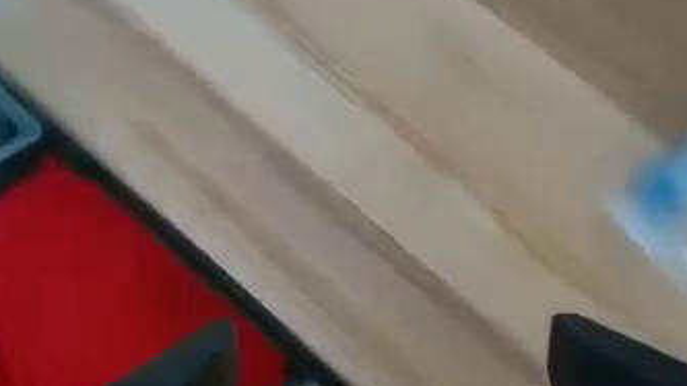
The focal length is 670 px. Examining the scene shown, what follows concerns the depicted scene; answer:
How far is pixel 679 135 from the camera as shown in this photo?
143 millimetres

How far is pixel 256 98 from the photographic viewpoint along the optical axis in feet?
0.727

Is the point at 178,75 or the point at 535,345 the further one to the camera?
the point at 178,75

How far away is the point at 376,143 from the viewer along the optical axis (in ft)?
0.656

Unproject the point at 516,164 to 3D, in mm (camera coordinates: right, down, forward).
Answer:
(44, -7, 173)

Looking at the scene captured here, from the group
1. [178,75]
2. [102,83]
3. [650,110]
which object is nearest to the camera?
[650,110]

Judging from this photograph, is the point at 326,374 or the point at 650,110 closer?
the point at 650,110

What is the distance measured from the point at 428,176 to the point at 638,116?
2.48 inches

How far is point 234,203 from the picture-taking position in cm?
26.4

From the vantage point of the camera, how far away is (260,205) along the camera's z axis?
253mm

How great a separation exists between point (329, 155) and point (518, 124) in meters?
0.069

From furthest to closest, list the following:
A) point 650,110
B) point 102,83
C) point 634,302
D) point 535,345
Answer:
point 102,83 > point 535,345 > point 634,302 > point 650,110

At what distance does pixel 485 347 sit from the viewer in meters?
0.218

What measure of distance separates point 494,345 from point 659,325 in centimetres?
5.6

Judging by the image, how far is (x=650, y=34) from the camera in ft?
0.446

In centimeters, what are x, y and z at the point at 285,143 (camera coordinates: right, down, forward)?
(-1.9, -1.6, 22.6)

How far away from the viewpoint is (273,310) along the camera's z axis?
0.291m

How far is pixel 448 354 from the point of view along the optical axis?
23.2 centimetres

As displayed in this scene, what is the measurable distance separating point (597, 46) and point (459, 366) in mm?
128

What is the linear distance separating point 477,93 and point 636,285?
0.063 m

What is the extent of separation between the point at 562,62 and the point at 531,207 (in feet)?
0.137

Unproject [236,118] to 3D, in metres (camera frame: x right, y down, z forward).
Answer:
(-0.037, -0.026, 0.235)
